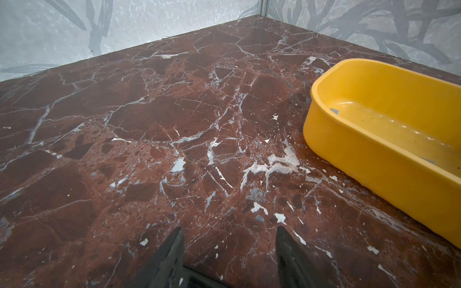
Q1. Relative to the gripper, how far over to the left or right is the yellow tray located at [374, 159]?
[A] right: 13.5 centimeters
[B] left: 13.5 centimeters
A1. A

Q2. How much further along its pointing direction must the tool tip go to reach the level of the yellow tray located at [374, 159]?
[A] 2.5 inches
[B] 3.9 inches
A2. A

